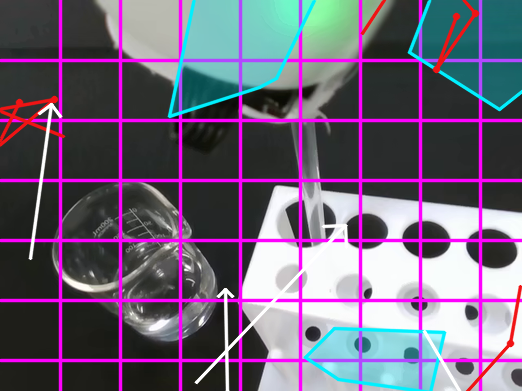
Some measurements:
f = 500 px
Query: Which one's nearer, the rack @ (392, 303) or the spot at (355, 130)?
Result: The rack @ (392, 303), it seems.
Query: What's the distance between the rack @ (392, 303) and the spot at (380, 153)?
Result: Straight line: 7.0 inches.
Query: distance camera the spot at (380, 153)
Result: Estimated at 15.1 inches.
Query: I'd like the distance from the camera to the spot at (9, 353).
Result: Its depth is about 14.0 inches.
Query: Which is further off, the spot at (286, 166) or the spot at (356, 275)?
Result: The spot at (286, 166), by depth.
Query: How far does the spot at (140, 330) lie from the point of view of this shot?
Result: The depth is 12.4 inches.
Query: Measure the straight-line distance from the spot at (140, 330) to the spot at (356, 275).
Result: About 5.8 inches apart.
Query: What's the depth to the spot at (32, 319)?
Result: Somewhere near 14.5 inches.
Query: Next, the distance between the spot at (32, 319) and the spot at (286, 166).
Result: It comes to 8.7 inches.
